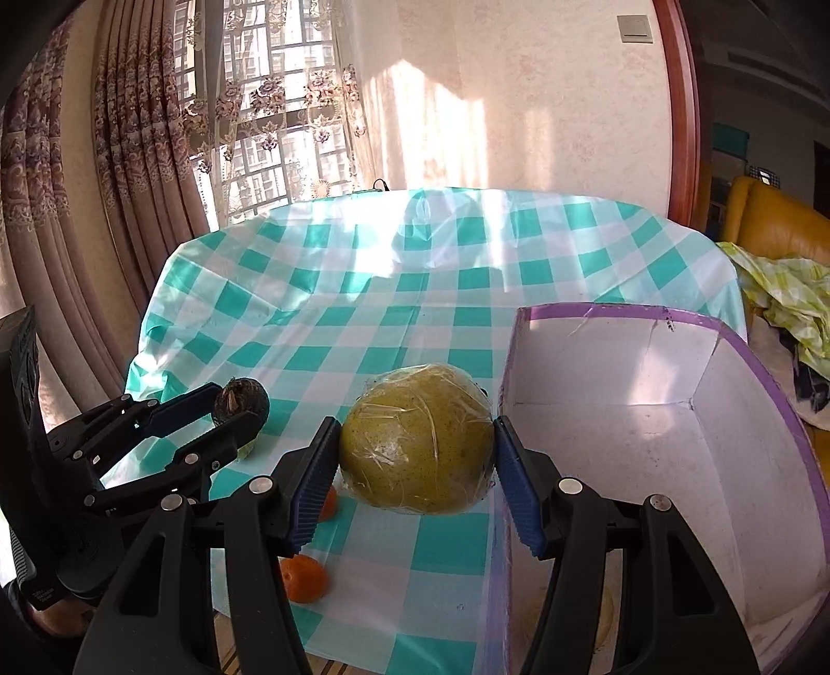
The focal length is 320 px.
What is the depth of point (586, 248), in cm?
50.6
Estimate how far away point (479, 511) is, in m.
0.237
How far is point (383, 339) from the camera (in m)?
0.456
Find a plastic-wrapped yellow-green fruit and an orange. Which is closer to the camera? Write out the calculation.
Plastic-wrapped yellow-green fruit: pixel (416, 439), depth: about 9.8 cm
Orange: pixel (304, 575), depth: about 17.3 cm
Compare the depths: 9.8 < 17.3
Closer: plastic-wrapped yellow-green fruit
